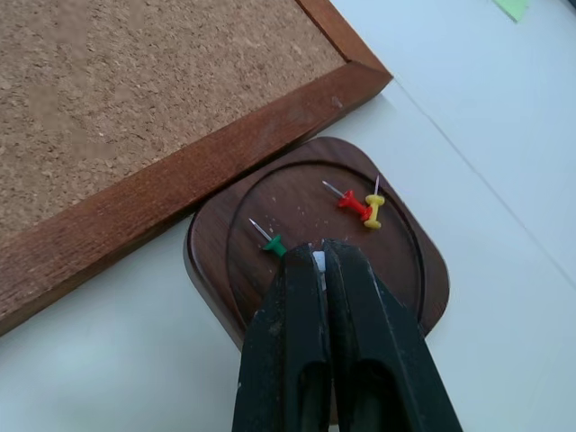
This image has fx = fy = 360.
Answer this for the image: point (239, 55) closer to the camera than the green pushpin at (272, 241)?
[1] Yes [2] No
[2] No
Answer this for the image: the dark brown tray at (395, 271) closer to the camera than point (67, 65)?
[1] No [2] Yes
[1] No
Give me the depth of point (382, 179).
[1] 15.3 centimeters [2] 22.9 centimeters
[1] 15.3 centimeters
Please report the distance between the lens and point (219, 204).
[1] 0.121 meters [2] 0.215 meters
[1] 0.121 meters
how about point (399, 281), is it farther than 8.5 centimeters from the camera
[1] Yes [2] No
[1] Yes
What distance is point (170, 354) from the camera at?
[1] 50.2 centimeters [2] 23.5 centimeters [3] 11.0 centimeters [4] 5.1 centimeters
[3] 11.0 centimeters
